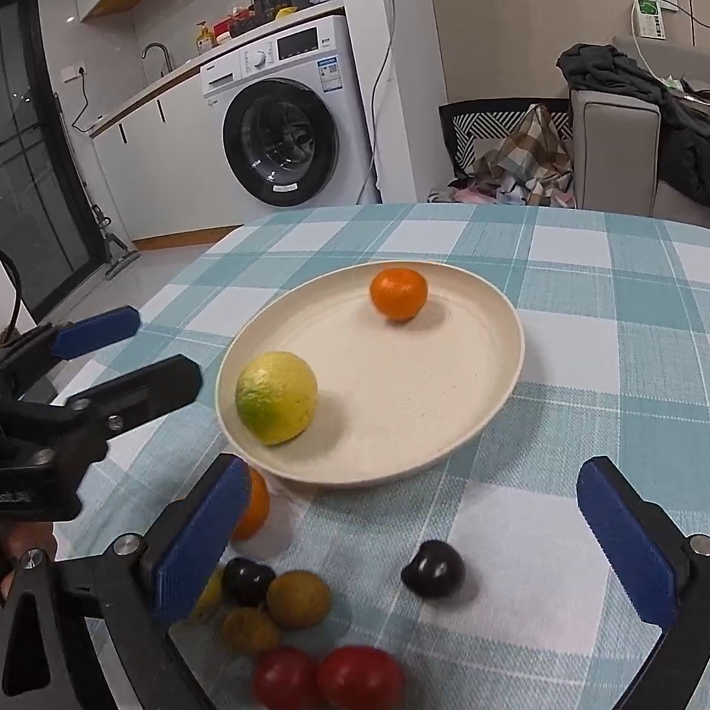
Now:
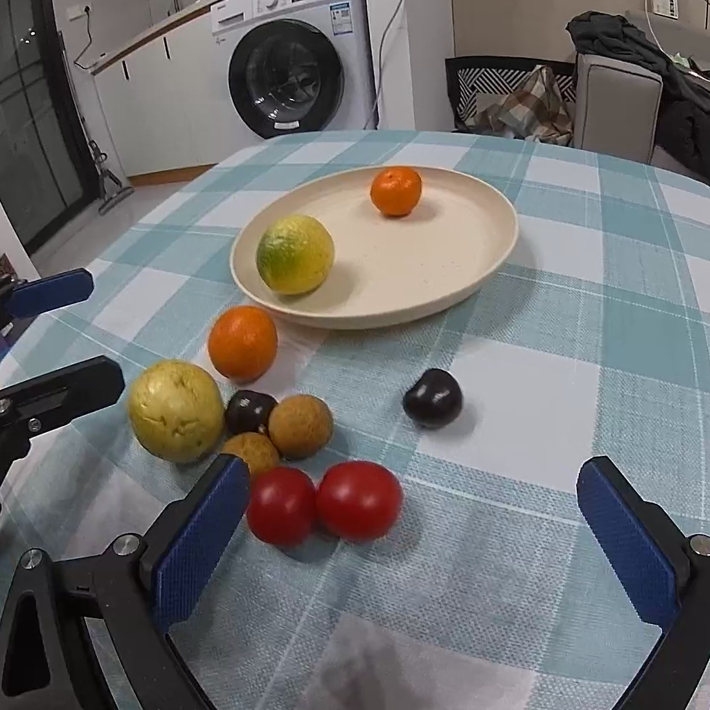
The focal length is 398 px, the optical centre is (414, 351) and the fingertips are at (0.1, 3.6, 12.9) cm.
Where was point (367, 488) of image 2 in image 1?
[367, 671]
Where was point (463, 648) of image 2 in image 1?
out of view
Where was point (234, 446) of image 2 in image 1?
[234, 623]
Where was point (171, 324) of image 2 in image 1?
[163, 456]
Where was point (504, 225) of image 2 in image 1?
[509, 336]
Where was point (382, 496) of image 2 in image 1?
[382, 678]
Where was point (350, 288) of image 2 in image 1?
[341, 429]
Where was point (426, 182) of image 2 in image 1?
[422, 280]
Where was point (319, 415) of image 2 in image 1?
[316, 595]
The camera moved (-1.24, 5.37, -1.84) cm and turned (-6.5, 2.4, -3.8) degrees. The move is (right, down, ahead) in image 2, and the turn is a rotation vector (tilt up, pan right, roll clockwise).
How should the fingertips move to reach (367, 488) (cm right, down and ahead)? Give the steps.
Same point in image 1: (367, 671)
Lens distortion: too large to triangulate
Estimated depth: about 13.3 cm
Right of the camera: about -1.6 cm
Down from the camera: about 4.8 cm
Offset = (right, down, depth) - fingertips = (-1.6, 4.8, 13.3) - (0.1, 3.6, 12.9) = (-1.7, 1.2, 0.4) cm
Is that point where the fingertips would close? maybe
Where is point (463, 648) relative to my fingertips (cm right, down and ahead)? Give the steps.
Same point in image 1: out of view, so can't triangulate
Estimated depth: about 11.3 cm
Right of the camera: about 1.8 cm
Down from the camera: about 10.7 cm
Offset = (right, down, depth) - fingertips = (1.8, 10.7, 11.3) - (0.1, 3.6, 12.9) = (1.7, 7.1, -1.6) cm
Is that point where the fingertips would close? no
